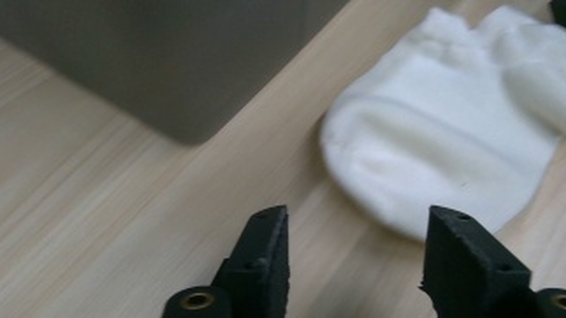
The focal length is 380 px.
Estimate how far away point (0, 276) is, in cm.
12.5
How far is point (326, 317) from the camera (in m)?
0.127
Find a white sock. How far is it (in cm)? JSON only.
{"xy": [445, 127], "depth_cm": 14.6}
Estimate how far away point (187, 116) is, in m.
0.133
